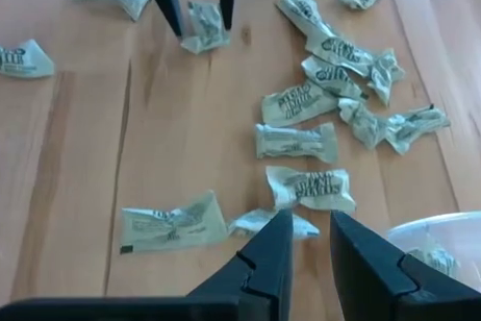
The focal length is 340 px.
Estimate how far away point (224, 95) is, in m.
0.24
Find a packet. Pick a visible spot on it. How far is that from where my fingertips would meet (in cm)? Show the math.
Where the fingertips would meet: at (319, 230), depth: about 10.9 cm
Packet: at (314, 189), depth: about 21.8 cm
Ahead = object depth - fingertip depth = 21.8 - 10.9 = 10.9 cm
Right of the fingertips: about 0.8 cm
Down from the fingertips: about -0.8 cm
Distance = sqrt(ahead^2 + right^2 + down^2) = sqrt(10.9^2 + 0.8^2 + (-0.8)^2) = 11.0 cm
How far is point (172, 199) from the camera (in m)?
0.21
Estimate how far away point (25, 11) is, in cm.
23.6
